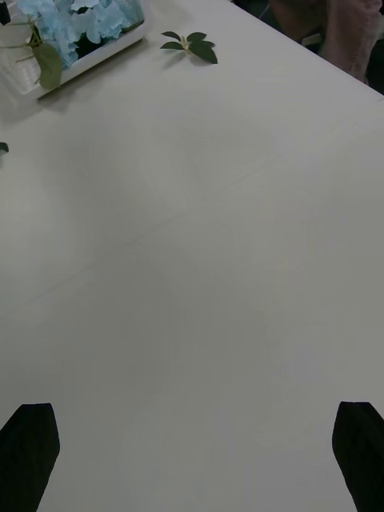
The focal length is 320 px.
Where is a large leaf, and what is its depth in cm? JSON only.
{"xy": [51, 66], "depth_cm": 68.1}
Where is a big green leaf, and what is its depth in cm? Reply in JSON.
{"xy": [168, 34], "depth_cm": 69.0}
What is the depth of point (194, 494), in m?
0.308
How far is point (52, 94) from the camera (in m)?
0.741
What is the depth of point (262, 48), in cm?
60.9
